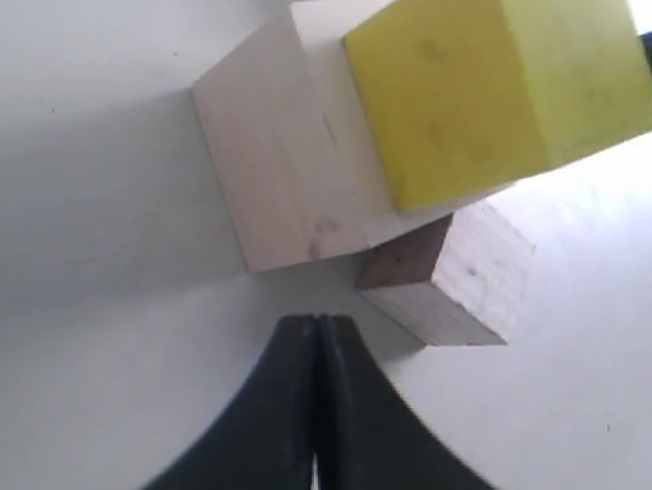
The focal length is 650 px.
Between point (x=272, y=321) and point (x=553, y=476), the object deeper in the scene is point (x=553, y=476).
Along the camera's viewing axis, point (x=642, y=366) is four hundred six millimetres out.
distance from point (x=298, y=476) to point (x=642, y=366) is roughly three hundred eighty-eight millimetres
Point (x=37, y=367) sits two hundred seventeen millimetres from the camera.
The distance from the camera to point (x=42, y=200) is two hundred twenty-three millimetres.
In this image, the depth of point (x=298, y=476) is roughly seventy-two millimetres.
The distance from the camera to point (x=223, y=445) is seventy-seven millimetres.
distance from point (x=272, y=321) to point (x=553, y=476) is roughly one hundred eighty-two millimetres
